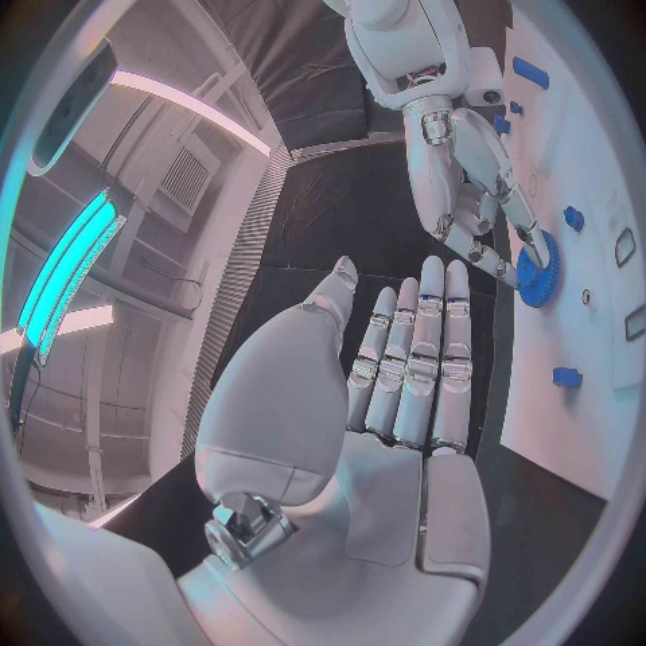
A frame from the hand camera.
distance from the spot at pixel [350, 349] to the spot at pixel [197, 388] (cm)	134.2
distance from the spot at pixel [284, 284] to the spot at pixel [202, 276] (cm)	117.0
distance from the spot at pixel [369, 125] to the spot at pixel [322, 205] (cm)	67.3
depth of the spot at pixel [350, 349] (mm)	770
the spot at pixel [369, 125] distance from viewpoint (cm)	103.1
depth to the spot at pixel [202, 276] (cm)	160.8
